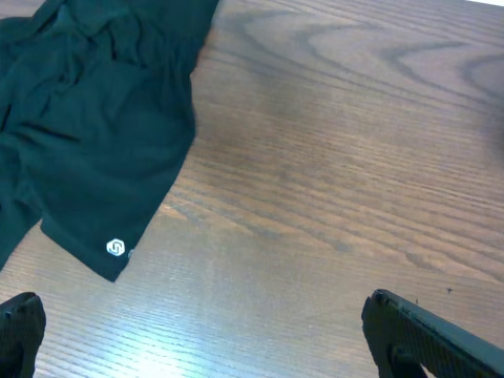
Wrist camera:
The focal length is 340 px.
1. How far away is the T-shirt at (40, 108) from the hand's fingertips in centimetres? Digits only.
37.5
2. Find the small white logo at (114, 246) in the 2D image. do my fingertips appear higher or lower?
lower
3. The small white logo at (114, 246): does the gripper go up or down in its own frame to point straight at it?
down
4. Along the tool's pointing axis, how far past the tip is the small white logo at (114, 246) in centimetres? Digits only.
22.5
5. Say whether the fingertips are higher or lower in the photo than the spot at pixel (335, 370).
higher
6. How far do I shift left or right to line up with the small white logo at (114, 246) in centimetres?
left 9.5
